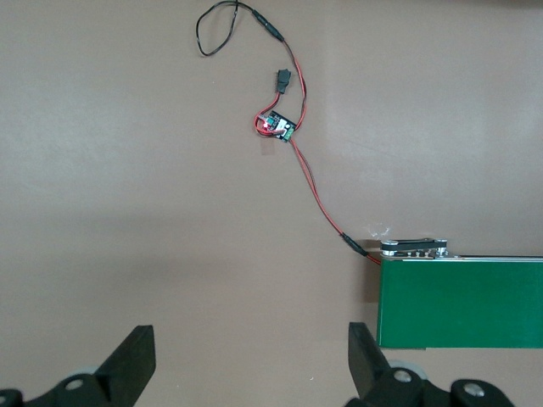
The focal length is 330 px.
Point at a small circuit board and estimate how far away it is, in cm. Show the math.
Pixel: (276, 123)
Endpoints: (266, 118), (291, 134)
Size in the image = sqrt((291 - 266)^2 + (134 - 118)^2) = 30 px
Physical size: about 5.0 cm
Distance = focal length * physical size / size in the image = 330 * 5.0 / 30 = 55.0 cm
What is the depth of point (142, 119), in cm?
55.7
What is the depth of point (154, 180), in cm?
56.9
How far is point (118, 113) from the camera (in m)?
0.555
